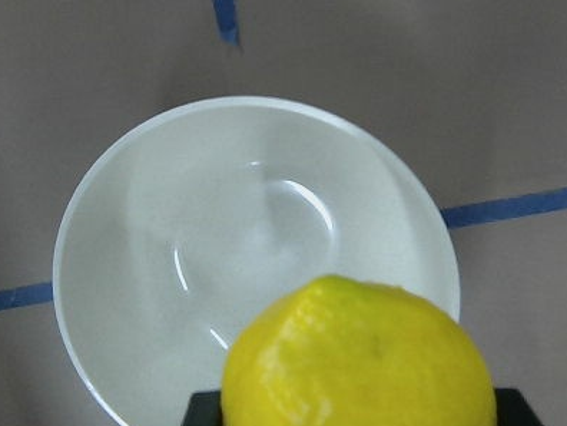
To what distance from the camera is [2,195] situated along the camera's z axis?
32.9 centimetres

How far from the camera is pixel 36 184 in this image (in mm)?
325

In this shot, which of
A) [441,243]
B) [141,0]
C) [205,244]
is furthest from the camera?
[205,244]

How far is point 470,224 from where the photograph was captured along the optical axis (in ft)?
0.995

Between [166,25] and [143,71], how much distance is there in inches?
0.92

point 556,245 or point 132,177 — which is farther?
point 556,245

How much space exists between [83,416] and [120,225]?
0.132 m

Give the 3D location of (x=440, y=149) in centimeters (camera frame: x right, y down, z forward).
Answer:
(7.0, -2.8, 29.6)

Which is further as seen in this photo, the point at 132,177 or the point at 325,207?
the point at 325,207

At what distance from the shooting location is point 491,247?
305mm

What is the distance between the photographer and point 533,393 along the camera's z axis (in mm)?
321

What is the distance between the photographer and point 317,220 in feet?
1.013

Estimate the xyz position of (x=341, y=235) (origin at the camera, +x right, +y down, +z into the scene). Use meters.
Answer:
(0.027, 0.011, 0.308)

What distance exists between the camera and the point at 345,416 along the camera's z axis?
126mm

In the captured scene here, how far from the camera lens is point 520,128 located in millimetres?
289

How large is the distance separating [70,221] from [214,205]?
7.8 centimetres

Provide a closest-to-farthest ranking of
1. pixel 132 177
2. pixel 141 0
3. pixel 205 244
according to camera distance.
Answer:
pixel 132 177 < pixel 141 0 < pixel 205 244

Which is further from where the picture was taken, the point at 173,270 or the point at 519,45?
the point at 173,270

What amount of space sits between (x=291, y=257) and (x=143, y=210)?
2.87 inches

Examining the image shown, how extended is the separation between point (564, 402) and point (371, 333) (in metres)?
0.230

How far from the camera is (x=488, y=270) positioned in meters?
0.308

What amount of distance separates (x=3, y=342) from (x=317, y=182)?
0.184 m

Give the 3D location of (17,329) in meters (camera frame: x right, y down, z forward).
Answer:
(-0.135, 0.059, 0.347)
